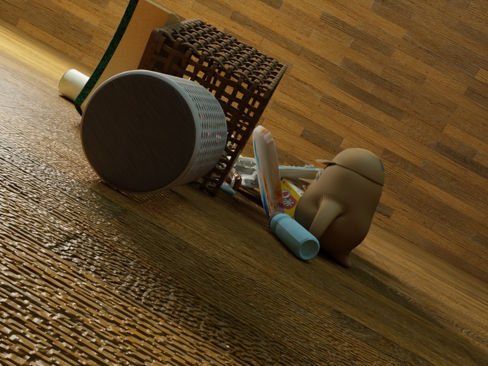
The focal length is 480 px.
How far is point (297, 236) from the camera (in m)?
0.75
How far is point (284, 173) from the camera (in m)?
1.08
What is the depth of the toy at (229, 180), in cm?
106.3
